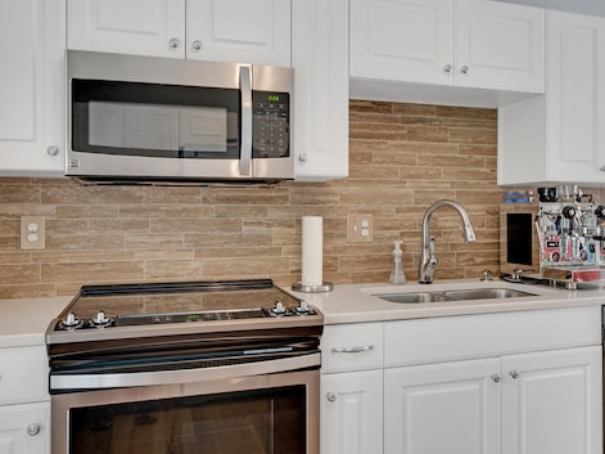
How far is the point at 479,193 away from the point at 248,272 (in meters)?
1.25

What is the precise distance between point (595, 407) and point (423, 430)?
2.61 feet

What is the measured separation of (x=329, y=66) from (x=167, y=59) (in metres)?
0.61

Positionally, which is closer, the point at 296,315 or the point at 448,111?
the point at 296,315

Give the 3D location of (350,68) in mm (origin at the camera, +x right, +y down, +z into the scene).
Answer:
(189, -626, 2046)

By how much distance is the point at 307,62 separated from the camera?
1999 millimetres

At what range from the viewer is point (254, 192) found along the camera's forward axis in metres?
2.30

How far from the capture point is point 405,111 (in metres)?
2.51

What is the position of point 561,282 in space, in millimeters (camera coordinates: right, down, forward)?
(1146, 243, 2280)

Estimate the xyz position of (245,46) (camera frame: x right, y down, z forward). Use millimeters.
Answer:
(-209, -669, 1930)

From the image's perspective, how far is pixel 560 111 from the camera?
2.33m

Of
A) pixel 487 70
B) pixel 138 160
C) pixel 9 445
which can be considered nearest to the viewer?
pixel 9 445

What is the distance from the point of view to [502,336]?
197cm

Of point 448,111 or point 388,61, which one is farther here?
point 448,111

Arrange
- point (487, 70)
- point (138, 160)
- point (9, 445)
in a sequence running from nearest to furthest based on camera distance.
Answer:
point (9, 445) < point (138, 160) < point (487, 70)

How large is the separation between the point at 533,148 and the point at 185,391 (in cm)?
187

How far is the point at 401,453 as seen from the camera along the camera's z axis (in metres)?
1.84

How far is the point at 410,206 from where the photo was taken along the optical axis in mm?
2538

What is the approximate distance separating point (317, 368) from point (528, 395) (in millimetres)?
896

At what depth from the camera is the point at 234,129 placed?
1.87m

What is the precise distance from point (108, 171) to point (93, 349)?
587 mm

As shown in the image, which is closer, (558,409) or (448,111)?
(558,409)

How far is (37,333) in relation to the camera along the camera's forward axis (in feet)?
4.93
